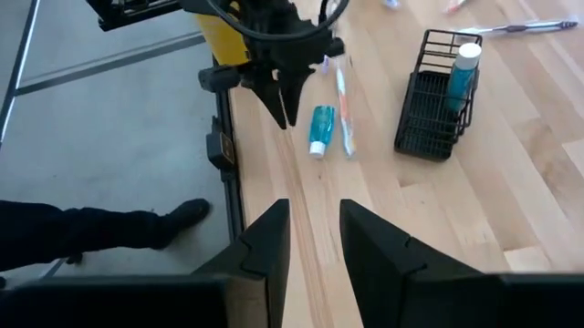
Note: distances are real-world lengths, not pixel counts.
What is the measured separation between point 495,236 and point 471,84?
0.661 feet

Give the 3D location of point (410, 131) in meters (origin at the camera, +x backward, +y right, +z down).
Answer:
(-0.450, 0.182, -0.046)

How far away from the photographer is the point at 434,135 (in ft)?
1.43

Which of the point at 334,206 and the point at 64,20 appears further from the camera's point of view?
the point at 64,20

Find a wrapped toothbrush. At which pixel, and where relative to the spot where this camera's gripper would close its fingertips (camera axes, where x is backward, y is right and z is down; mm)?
(345, 118), offset (-388, 81, -91)

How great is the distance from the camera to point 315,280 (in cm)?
40.3

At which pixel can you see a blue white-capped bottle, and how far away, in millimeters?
(464, 67), 346 millimeters

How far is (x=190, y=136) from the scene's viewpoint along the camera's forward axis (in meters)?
1.58

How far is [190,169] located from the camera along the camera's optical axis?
149.9 centimetres

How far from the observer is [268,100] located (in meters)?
0.37

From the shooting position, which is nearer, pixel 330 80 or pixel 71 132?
pixel 330 80

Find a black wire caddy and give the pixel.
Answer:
[436,100]

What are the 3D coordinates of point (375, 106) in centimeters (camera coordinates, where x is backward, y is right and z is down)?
(-49.9, 14.3, -9.4)

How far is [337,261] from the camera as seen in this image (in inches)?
16.05

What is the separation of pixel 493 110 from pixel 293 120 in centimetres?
32.1

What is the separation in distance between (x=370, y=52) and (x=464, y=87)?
0.716 feet

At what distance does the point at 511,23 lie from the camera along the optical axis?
1.701 ft

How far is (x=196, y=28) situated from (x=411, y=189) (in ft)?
6.29

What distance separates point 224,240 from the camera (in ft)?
4.35

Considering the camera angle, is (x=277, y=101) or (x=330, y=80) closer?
(x=277, y=101)
